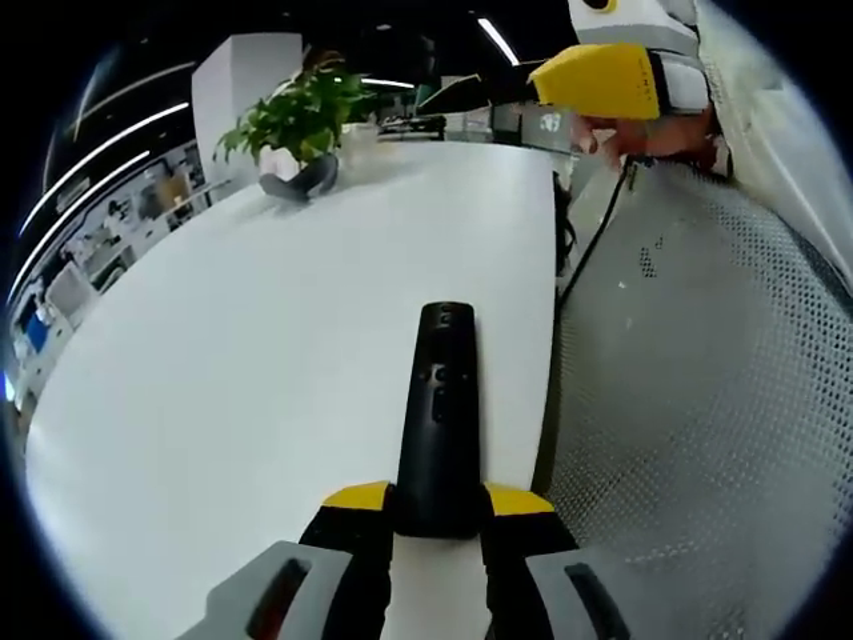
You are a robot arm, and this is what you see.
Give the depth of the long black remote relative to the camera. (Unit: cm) Close to 9.9 cm.
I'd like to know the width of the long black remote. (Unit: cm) Close to 3.4 cm.
